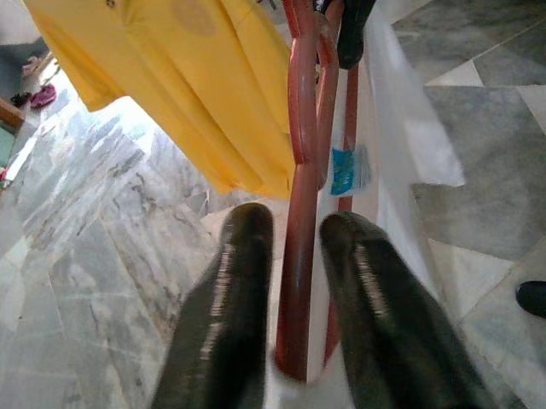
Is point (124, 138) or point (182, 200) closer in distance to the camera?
point (182, 200)

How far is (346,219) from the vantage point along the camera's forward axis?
0.303 ft

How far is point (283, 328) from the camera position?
0.090 m

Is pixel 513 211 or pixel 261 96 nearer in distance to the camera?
pixel 261 96

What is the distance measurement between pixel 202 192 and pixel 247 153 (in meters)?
0.531

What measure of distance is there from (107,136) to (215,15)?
53.10 inches

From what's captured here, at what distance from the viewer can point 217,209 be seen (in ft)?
3.657

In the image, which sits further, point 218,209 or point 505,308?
point 218,209

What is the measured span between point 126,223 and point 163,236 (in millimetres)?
208

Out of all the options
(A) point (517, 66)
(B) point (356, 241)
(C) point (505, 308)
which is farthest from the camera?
(A) point (517, 66)

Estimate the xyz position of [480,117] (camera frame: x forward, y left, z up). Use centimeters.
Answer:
(90.7, -53.3, 22.6)

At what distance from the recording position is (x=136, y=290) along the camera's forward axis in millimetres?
1109

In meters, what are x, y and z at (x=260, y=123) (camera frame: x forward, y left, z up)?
(0.613, 0.029, 0.141)

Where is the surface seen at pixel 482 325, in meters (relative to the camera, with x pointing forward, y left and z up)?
(0.696, -0.413, -0.246)

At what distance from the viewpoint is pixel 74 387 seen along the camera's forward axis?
1.043 m

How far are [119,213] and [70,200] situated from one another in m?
0.362

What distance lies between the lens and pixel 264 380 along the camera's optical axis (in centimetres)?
6.9

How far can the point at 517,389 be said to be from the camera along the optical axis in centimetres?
63.1

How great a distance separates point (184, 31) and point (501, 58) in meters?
0.885

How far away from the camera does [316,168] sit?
0.111m

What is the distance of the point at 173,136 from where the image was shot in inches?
28.95

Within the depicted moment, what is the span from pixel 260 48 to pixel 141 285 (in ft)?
2.920

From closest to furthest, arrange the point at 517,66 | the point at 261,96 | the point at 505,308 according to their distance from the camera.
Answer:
the point at 261,96 < the point at 505,308 < the point at 517,66
